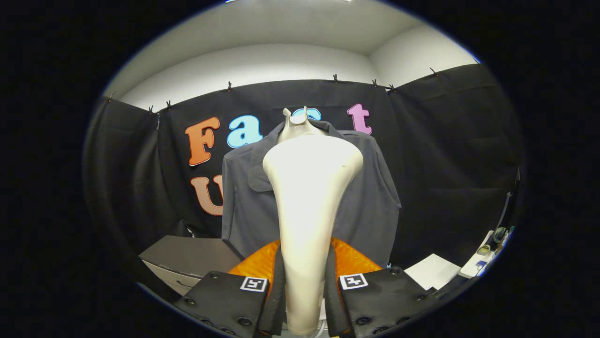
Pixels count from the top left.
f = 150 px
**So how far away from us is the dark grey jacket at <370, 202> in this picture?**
34.7 centimeters

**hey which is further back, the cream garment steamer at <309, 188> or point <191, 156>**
Point <191, 156>

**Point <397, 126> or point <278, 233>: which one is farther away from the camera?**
Point <397, 126>

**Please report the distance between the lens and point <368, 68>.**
113.6 centimeters

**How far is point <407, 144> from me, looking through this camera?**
101.3 centimeters

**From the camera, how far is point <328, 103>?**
96.9 centimeters

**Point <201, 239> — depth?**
51.2 centimeters

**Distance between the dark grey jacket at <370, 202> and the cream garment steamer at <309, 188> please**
29.8 centimeters

